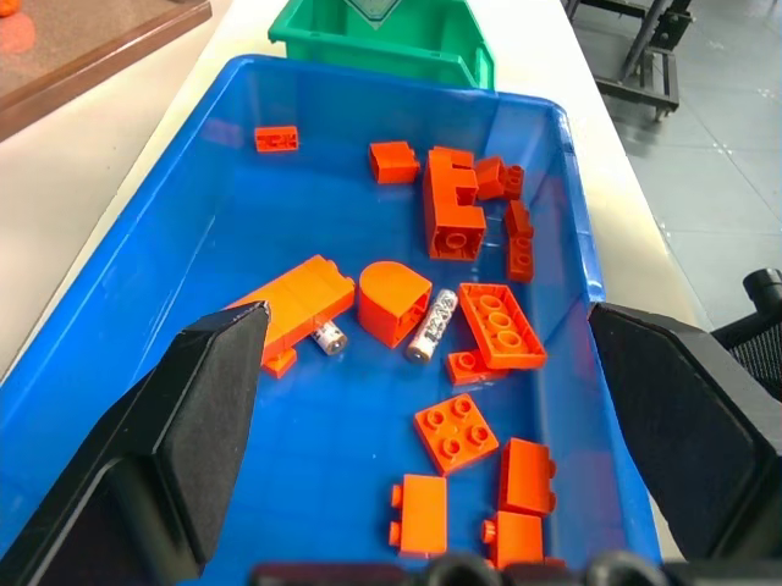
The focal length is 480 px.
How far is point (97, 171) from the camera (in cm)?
31.9
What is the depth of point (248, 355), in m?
0.09
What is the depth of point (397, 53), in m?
0.32
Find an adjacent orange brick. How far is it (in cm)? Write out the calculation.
Pixel: (455, 432)
Opposite edges: (441, 403), (470, 462)
Size in pixels = sqrt((470 - 441)^2 + (462 - 403)^2) = 66 px
Actual size: about 2.9 cm
Distance from the camera = focal length * actual size / size in pixels = 480 * 2.9 / 66 = 21.1 cm
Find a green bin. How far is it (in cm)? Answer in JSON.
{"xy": [430, 39], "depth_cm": 41.9}
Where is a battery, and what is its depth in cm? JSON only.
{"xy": [430, 332], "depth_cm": 24.6}
